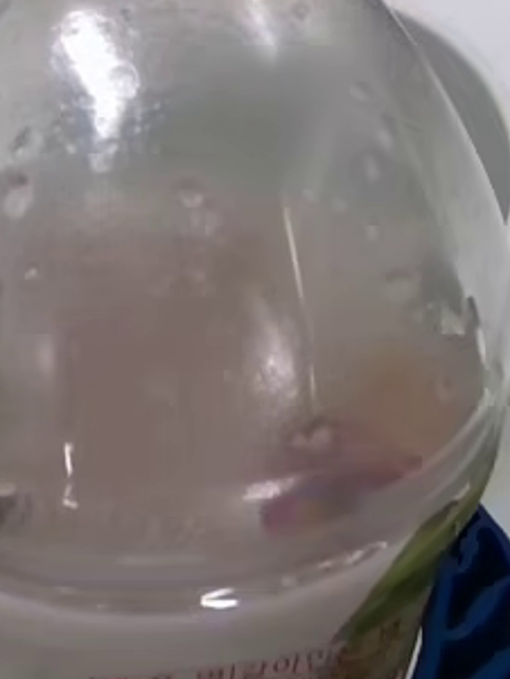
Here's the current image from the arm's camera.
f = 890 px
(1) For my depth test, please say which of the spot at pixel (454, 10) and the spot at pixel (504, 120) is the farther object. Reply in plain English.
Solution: Comparing the spot at pixel (454, 10) with the spot at pixel (504, 120), the object at greater depth is the spot at pixel (454, 10).
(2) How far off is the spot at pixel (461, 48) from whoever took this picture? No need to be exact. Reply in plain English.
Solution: The range from the camera to the spot at pixel (461, 48) is 35 cm.
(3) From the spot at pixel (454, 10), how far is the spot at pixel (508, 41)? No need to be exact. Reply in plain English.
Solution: The actual distance between the spot at pixel (454, 10) and the spot at pixel (508, 41) is close to 5 cm.
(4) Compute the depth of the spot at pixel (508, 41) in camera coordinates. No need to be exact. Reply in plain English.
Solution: The distance between the lens and the spot at pixel (508, 41) is 65 cm.
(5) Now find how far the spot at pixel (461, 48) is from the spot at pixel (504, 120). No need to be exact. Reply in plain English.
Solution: The straight-line distance between the spot at pixel (504, 120) and the spot at pixel (461, 48) is 4 cm.
